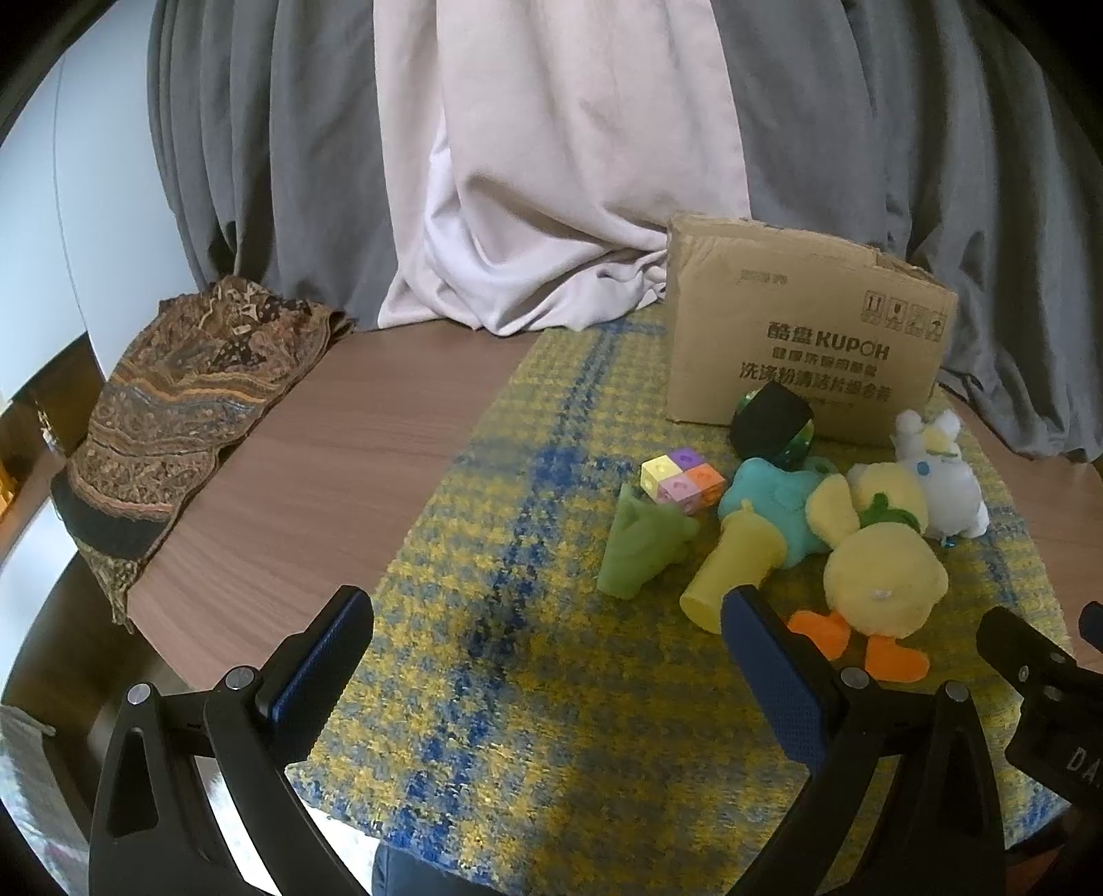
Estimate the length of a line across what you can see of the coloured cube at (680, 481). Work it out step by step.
Real span: about 4.7 cm
Opposite edges: (656, 457), (707, 507)
Span in pixels = sqrt((707 - 656)^2 + (507 - 457)^2) = 71 px
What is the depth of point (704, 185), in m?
0.402
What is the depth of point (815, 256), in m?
0.212
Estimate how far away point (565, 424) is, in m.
0.345
